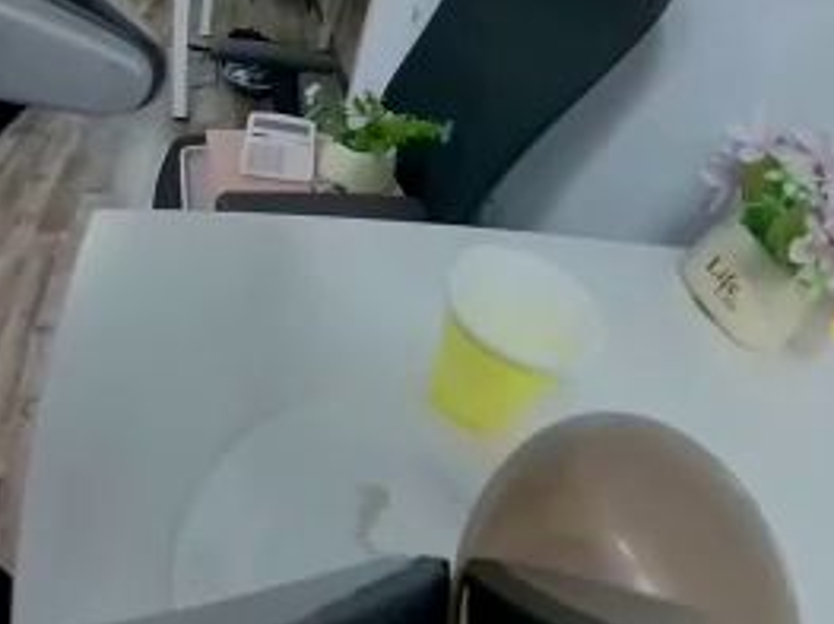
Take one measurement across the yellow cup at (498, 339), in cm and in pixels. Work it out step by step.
True span ≈ 5.7 cm
Opposite edges: (446, 330), (577, 355)
Span in pixels = √((577 - 446)² + (355 - 330)²) = 133 px
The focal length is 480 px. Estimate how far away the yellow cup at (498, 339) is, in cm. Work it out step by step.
Distance from the camera = focal length · true span / span in pixels = 480 · 5.7 / 133 = 20.6 cm
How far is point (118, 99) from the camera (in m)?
0.12
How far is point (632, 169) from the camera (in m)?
0.63
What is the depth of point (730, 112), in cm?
49.0
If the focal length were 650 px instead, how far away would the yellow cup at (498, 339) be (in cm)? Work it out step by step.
Distance from the camera = focal length · true span / span in pixels = 650 · 5.7 / 133 = 27.9 cm
